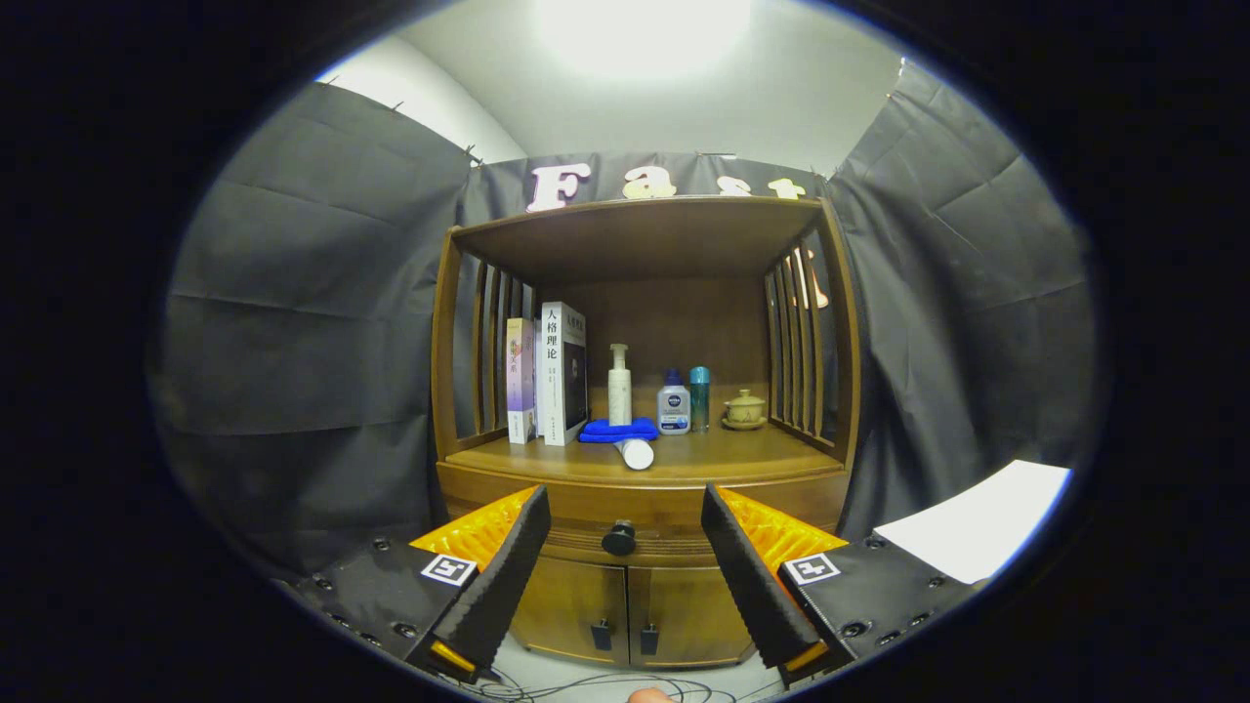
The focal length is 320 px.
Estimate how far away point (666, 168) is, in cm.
134.3
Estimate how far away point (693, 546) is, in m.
0.323
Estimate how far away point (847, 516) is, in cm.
83.9
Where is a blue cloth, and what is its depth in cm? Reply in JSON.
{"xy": [601, 433], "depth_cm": 53.6}
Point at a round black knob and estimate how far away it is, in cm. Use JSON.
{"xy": [618, 543], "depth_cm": 31.6}
